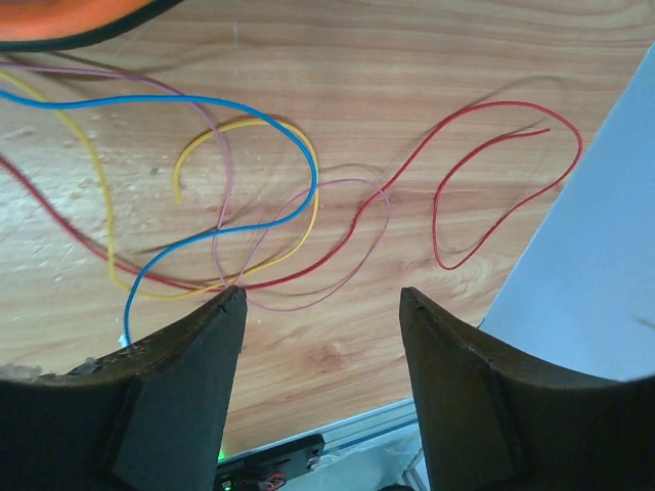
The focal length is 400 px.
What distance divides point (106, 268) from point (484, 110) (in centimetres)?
20.1

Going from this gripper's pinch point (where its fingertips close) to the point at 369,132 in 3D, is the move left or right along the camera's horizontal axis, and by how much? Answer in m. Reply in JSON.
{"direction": "right", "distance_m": 0.028}

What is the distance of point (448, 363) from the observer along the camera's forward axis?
9.3 cm

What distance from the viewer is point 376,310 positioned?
28.8cm

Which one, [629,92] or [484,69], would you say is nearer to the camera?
[484,69]

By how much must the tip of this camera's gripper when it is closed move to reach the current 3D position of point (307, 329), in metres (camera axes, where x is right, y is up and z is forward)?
(-0.005, -0.039, 0.120)

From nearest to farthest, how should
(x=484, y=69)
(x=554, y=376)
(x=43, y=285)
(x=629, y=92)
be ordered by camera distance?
(x=554, y=376), (x=43, y=285), (x=484, y=69), (x=629, y=92)

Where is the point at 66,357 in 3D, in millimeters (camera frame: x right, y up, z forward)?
(-132, -58, 200)

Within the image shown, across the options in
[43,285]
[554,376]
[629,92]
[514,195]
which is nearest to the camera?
[554,376]

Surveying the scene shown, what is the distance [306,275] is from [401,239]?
0.064 m

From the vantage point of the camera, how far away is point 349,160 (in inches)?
7.60

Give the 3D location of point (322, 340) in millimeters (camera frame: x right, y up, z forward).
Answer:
(-1, -69, 285)

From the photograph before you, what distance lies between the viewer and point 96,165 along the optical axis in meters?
0.148

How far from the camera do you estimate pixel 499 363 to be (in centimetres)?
7.9

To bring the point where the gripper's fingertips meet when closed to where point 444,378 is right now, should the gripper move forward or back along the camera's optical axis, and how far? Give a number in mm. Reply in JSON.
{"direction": "back", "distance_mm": 54}

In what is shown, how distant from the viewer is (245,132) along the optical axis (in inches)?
6.42

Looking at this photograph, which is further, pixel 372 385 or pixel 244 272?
pixel 372 385

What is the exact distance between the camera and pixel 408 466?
0.604 meters

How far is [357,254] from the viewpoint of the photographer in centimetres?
24.0

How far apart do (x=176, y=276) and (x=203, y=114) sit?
0.084 meters

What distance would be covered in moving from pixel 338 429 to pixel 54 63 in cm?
38.4

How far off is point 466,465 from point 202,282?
6.17 inches

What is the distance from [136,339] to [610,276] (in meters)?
0.365

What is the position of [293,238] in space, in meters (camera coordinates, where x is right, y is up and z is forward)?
(-0.017, 0.002, 0.211)

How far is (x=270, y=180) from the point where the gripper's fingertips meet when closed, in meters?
0.061

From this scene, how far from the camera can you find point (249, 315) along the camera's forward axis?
23.6 cm

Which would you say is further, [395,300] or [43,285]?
[395,300]
